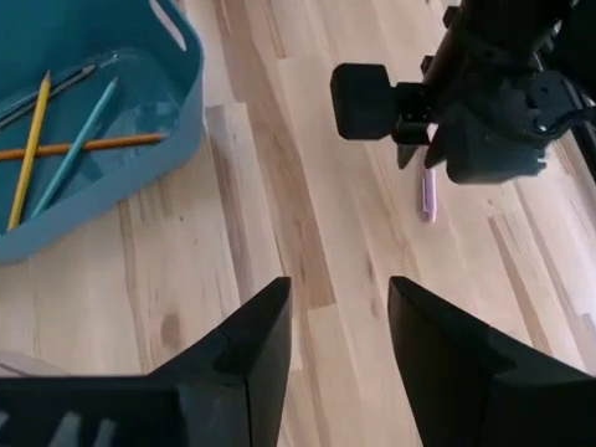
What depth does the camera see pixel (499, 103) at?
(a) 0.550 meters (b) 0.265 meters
(b) 0.265 meters
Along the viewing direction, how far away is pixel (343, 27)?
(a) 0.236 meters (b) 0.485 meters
(b) 0.485 meters
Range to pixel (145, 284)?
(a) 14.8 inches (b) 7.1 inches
(a) 14.8 inches
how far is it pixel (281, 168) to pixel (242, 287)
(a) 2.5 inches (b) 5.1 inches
(b) 5.1 inches
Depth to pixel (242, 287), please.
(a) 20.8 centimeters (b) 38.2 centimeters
(b) 38.2 centimeters
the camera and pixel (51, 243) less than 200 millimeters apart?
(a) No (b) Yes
(a) No
